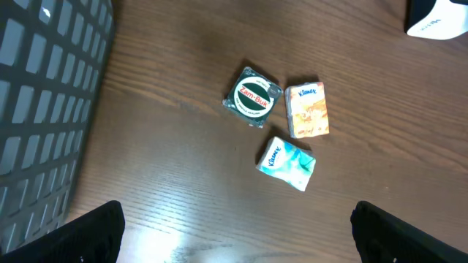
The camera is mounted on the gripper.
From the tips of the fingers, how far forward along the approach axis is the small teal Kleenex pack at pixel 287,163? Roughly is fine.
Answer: 200 mm.
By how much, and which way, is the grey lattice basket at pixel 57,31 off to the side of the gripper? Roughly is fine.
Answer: Left 135 mm.
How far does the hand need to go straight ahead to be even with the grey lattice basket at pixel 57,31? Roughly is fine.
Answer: 122 mm.
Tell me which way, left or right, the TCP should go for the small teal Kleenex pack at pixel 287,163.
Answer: Right.
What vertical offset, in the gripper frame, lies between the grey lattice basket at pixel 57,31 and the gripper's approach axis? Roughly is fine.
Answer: Up 62 mm.
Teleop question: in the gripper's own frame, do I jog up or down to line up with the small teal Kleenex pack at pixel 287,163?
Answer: Down.
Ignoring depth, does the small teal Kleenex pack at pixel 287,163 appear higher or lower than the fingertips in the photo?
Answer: Higher.
